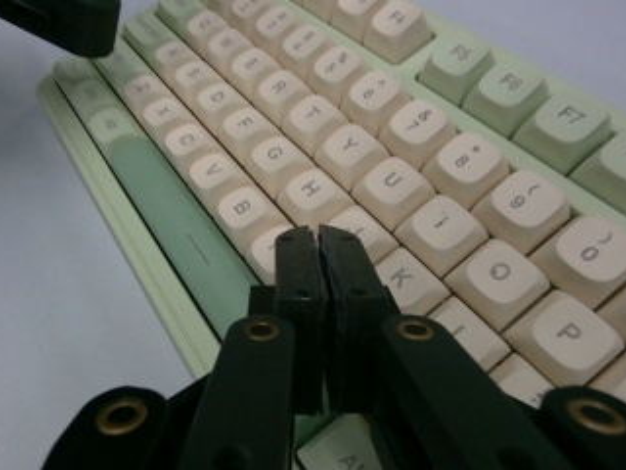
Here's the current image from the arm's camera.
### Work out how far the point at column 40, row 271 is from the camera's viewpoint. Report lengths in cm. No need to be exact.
16

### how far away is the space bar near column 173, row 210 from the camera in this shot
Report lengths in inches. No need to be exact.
5

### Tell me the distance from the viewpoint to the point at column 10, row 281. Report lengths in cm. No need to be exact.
16

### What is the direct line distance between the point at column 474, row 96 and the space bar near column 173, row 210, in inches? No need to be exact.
4

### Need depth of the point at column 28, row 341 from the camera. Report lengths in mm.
144

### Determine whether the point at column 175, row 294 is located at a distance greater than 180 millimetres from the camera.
no

